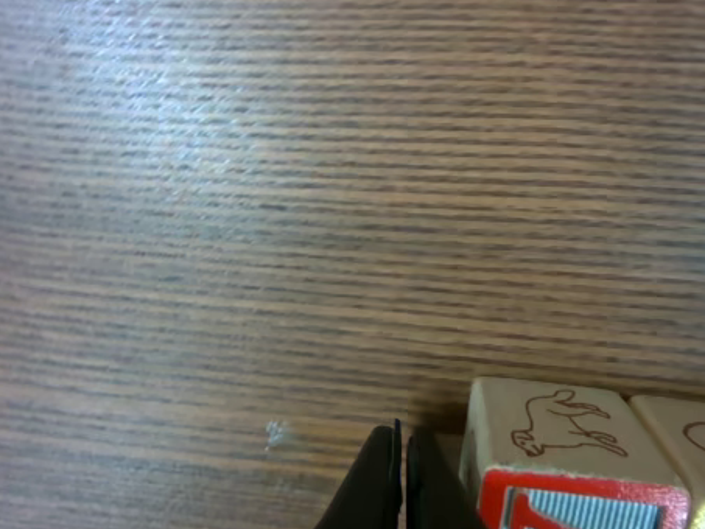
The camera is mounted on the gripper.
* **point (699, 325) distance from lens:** 3.5 inches
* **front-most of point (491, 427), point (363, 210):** point (491, 427)
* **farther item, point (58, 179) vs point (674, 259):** point (58, 179)
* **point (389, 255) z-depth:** 3.8 inches
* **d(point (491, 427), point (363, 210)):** 1.8 inches
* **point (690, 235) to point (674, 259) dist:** 0.2 inches
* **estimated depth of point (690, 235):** 3.4 inches
